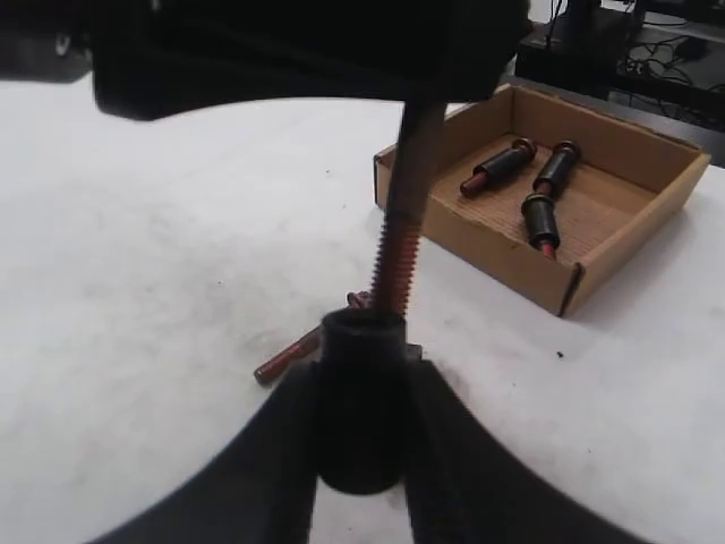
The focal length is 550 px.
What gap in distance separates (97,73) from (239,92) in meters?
0.026

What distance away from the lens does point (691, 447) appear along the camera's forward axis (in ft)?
0.828

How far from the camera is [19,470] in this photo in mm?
253

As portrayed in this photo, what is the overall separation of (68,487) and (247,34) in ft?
0.761

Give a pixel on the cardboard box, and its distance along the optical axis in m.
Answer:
(470, 240), 0.334 m

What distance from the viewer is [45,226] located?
1.284 ft

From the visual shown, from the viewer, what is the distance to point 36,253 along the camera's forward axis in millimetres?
370

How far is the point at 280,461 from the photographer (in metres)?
0.078

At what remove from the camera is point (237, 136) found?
0.480 metres

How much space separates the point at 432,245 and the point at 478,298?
0.174 feet

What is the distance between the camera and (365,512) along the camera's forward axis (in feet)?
0.770

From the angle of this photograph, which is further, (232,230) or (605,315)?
(232,230)

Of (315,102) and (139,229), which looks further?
(315,102)

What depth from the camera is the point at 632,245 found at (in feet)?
1.097

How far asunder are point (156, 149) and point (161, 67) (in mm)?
398

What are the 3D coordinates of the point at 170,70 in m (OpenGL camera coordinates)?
(-0.034, 0.032, -0.100)

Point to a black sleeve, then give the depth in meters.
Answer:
(360,421), 0.108 meters

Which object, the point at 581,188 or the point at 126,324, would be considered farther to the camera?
the point at 581,188

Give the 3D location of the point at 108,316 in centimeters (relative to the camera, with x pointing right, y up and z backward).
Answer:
(-14.6, -4.0, -32.3)
